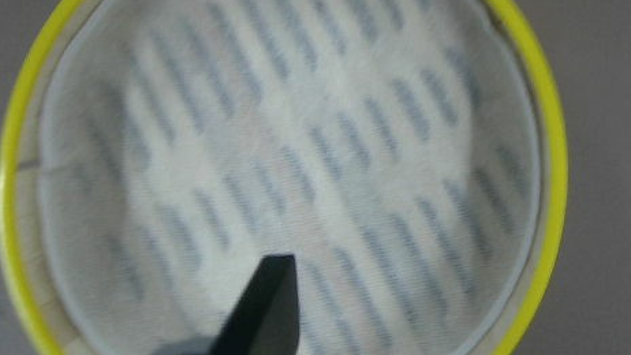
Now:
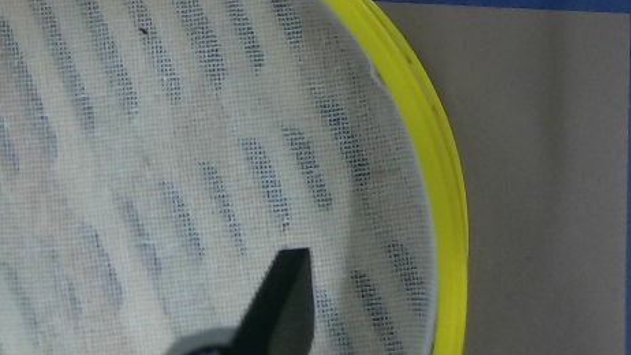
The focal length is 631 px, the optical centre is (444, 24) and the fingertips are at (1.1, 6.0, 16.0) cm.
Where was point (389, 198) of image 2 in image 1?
[498, 115]
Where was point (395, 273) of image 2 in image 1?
[504, 167]
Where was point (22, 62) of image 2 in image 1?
[232, 32]
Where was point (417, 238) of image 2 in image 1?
[519, 141]
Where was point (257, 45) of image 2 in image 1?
[400, 12]
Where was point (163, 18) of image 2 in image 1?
out of view
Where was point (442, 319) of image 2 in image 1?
[548, 192]
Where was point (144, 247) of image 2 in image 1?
[328, 160]
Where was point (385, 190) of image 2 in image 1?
[494, 110]
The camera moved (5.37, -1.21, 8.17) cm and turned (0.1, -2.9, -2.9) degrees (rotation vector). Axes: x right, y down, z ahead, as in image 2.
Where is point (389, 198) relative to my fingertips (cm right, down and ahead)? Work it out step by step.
In image 1: (498, 115)
Lens distortion: small
Without the rotation = (498, 115) rotated by (-0.1, 2.9, 2.9) degrees = (526, 120)
Parallax in x = 526 - 389 = 137 px
Pixels from centre = 526 - 444 = 82 px
Depth = (focal length · move right - pixels from centre · move ahead) / parallax = (631 · 5.37 - 82 · 8.17) / 137 = (3388.47 - 669.94) / 137 = 2718.53 / 137 = 19.8 cm
Right of the camera = (x - centre x) · depth / focal length = (389 - 444) · 19.8 / 631 = -1.7 cm
Down from the camera = (y - centre y) · depth / focal length = (198 - 24) · 19.8 / 631 = 5.5 cm
Offset = (right, down, depth) - fingertips = (-1.7, 5.5, 19.8) - (1.1, 6.0, 16.0) = (-2.8, -0.5, 3.8) cm
Between the fingers? no
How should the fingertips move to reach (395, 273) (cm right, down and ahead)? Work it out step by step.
In image 1: (504, 167)
Lens distortion: small
Without the rotation = (504, 167) rotated by (-0.1, 2.9, 2.9) degrees = (529, 173)
Parallax in x = 529 - 395 = 134 px
Pixels from centre = 529 - 444 = 85 px
Depth = (focal length · move right - pixels from centre · move ahead) / parallax = (631 · 5.37 - 85 · 8.17) / 134 = (3388.47 - 694.45) / 134 = 2694.02 / 134 = 20.1 cm
Right of the camera = (x - centre x) · depth / focal length = (395 - 444) · 20.1 / 631 = -1.6 cm
Down from the camera = (y - centre y) · depth / focal length = (273 - 24) · 20.1 / 631 = 7.9 cm
Offset = (right, down, depth) - fingertips = (-1.6, 7.9, 20.1) - (1.1, 6.0, 16.0) = (-2.7, 1.9, 4.1) cm
Between the fingers? no
